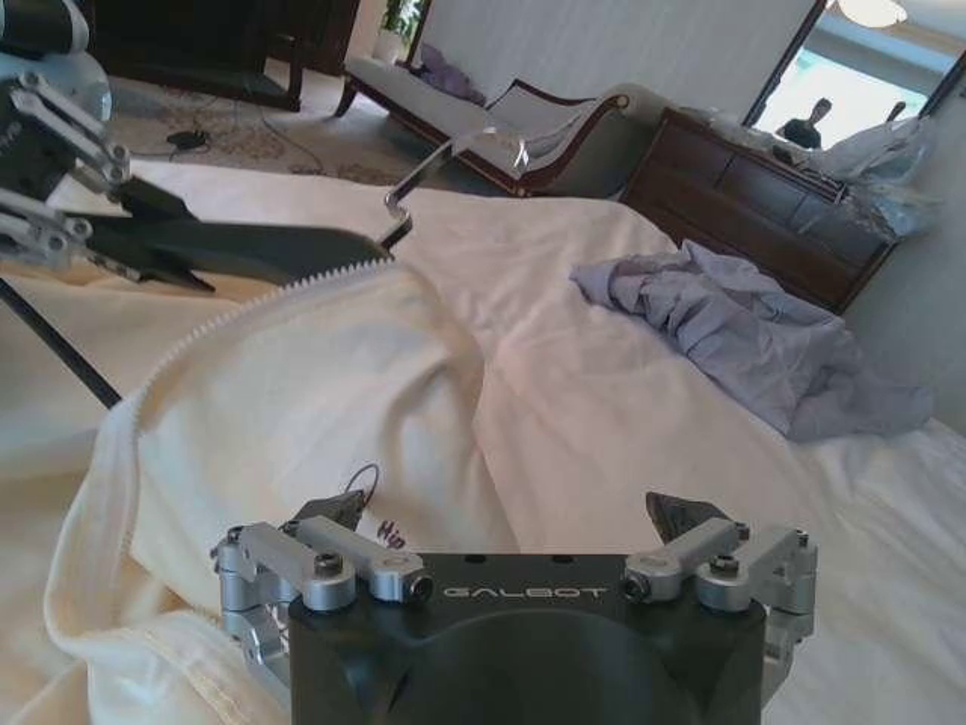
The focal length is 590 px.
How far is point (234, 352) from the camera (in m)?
0.241
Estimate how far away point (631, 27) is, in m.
3.271
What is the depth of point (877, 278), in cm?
278.2
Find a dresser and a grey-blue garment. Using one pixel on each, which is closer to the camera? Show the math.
Dresser: at (716, 192), depth ≈ 269.6 cm
Grey-blue garment: at (779, 354), depth ≈ 84.4 cm
Comparison: 84.4 < 269.6
Closer: grey-blue garment
